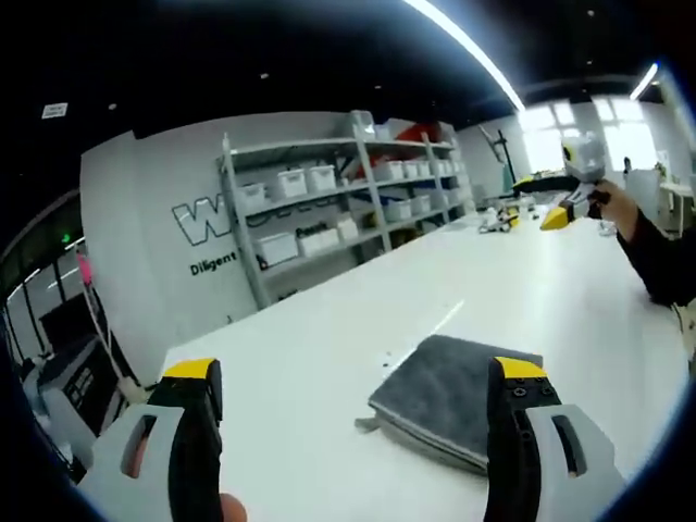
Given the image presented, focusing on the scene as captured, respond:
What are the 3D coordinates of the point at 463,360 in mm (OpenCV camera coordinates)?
(148, 133, 259)

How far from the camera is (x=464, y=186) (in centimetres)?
455.2

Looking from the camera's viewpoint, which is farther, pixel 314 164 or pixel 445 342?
pixel 314 164

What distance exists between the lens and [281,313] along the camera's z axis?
2.462ft

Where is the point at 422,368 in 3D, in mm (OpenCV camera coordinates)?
(94, 144, 275)

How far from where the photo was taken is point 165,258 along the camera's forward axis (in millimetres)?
1752

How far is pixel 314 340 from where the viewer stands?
1.710ft

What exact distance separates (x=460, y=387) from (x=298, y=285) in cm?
254.9

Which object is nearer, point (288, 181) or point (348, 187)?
point (288, 181)

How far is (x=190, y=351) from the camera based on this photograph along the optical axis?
572 millimetres

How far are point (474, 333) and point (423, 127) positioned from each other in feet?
16.694

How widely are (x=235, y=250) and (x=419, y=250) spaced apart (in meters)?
1.955

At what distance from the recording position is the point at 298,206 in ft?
8.828

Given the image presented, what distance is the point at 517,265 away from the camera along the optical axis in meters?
0.576

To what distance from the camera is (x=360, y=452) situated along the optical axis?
0.208 m

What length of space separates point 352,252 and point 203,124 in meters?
2.585

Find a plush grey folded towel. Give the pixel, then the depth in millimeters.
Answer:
[451, 397], 213 millimeters

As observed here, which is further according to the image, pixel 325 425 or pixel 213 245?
pixel 213 245

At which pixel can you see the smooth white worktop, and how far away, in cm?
(327, 359), 43.4 cm
